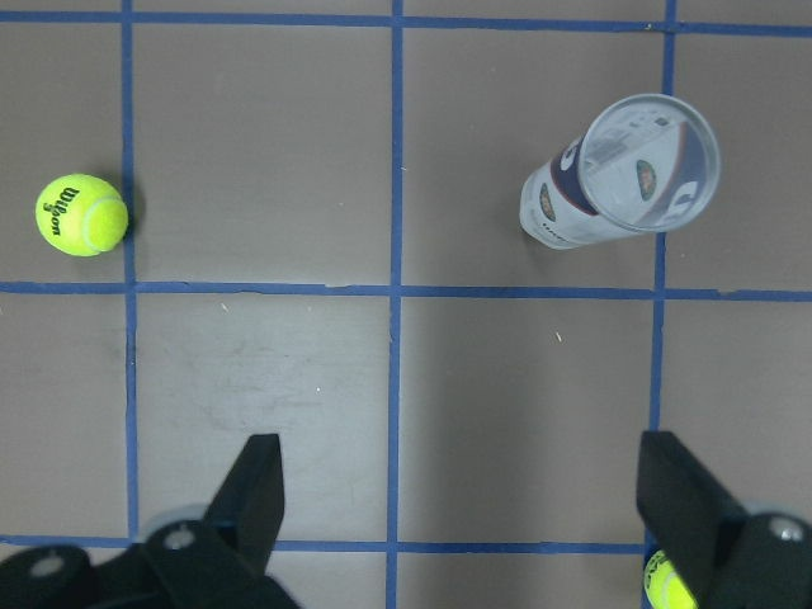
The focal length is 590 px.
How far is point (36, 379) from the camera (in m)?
0.531
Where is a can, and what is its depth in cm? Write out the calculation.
Pixel: (641, 174)
Edge pixels: (606, 109), (628, 236)
Span in pixels = √((628 - 606)² + (236 - 109)²) = 129 px
Real span ≈ 7.7 cm
Distance = focal length × real span / span in pixels = 590 × 7.7 / 129 = 35.2 cm
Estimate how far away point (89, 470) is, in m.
0.537
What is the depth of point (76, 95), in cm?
51.7
